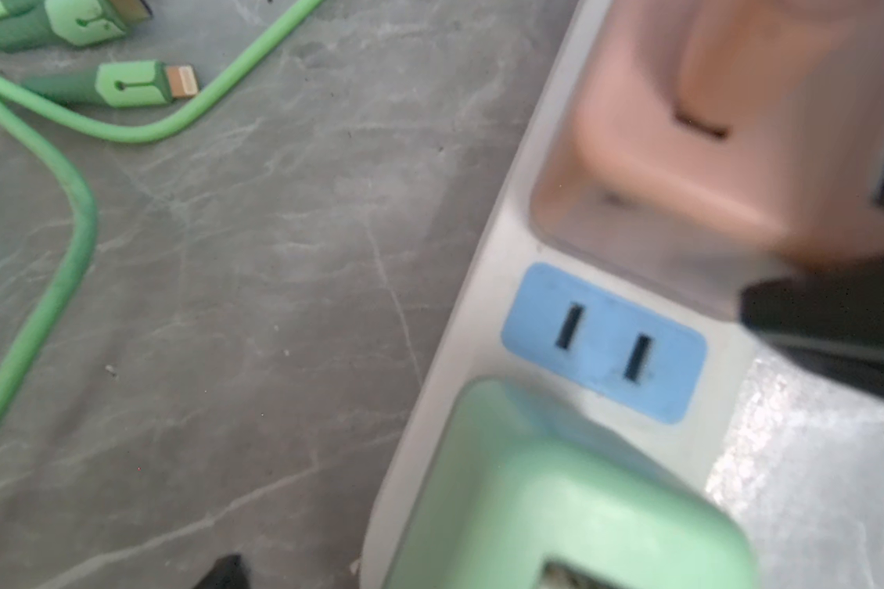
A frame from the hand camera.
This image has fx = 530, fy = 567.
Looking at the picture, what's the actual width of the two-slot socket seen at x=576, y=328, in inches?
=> roughly 0.6 inches
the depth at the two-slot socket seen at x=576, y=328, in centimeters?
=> Roughly 9.0 centimeters from the viewpoint.
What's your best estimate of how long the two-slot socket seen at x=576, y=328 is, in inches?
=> around 1.3 inches
